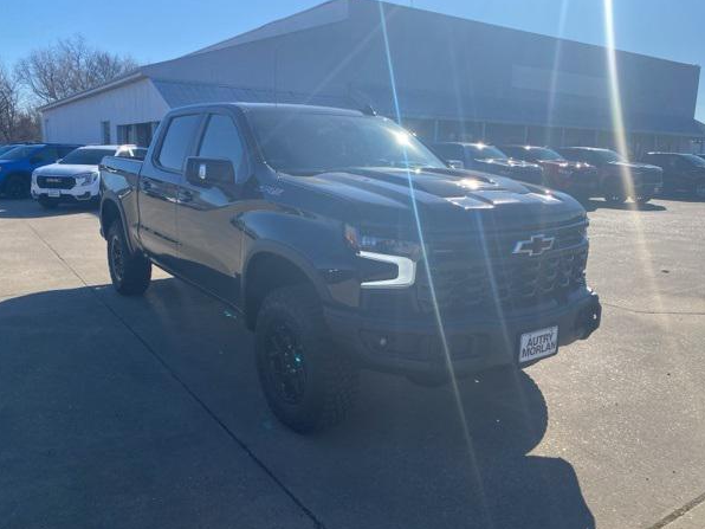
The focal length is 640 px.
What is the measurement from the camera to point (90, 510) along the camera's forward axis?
2994mm

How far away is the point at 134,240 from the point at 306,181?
322cm

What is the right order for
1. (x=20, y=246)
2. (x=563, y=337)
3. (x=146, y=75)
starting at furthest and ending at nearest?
1. (x=146, y=75)
2. (x=20, y=246)
3. (x=563, y=337)

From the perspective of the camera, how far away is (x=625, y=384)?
15.6ft

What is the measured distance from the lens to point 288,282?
404 centimetres

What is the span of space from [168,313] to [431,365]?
3.84 metres

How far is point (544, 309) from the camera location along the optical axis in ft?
11.8

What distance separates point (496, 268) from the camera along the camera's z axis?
3.42 meters

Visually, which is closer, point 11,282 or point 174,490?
point 174,490

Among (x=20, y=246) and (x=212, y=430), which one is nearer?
(x=212, y=430)

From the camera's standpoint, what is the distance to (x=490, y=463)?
140 inches

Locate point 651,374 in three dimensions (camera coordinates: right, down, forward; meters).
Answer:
(2.32, 0.85, 4.96)

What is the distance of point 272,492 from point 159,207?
3.20 m

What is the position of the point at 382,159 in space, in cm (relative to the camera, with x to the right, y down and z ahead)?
(22, -78, 472)

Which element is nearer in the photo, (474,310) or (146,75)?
(474,310)

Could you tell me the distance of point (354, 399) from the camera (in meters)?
3.64

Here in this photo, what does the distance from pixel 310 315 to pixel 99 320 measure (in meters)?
3.33

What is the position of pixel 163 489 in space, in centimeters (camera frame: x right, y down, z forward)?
(-95, 113, 320)

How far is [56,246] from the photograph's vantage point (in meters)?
10.2

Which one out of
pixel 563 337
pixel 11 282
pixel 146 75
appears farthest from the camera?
pixel 146 75

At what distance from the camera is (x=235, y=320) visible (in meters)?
6.23

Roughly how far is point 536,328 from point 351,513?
4.51 ft

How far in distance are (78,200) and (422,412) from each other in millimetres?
13211
